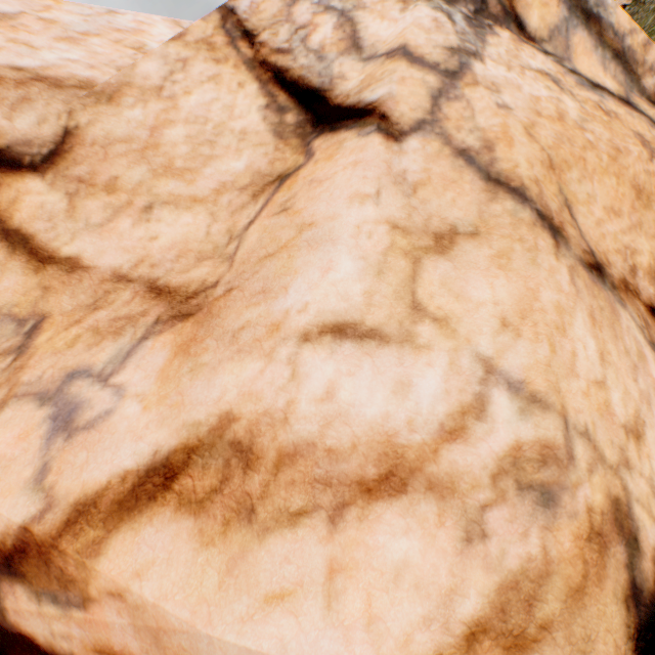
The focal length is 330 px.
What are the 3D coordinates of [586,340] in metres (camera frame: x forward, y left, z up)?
(2.49, -1.98, -0.10)

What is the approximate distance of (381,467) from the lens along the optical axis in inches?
69.6

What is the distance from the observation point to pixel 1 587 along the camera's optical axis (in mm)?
1869

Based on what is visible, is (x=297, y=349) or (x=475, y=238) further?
(x=475, y=238)

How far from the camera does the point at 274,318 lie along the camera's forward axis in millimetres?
2248

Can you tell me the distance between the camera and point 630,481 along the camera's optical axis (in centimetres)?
213

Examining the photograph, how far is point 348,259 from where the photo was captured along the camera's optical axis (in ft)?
7.56

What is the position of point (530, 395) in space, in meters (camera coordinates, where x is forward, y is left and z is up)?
(2.07, -1.28, -0.43)

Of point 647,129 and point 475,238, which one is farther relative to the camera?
point 647,129

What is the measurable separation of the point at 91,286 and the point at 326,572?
113 inches

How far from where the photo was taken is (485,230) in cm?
262

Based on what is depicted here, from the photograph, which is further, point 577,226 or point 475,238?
point 577,226

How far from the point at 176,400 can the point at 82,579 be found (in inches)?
37.7

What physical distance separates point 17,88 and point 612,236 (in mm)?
6115

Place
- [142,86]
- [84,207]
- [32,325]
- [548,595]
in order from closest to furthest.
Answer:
1. [548,595]
2. [32,325]
3. [84,207]
4. [142,86]

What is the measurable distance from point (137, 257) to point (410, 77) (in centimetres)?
325

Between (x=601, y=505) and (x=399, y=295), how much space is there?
5.65 feet

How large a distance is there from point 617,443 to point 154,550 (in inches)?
114

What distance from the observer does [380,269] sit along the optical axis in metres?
2.31

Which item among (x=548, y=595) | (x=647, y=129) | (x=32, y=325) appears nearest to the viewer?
(x=548, y=595)

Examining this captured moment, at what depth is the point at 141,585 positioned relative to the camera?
1.53m

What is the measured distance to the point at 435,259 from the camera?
2.42 metres

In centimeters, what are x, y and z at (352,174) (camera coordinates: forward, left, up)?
(274, -21, 128)
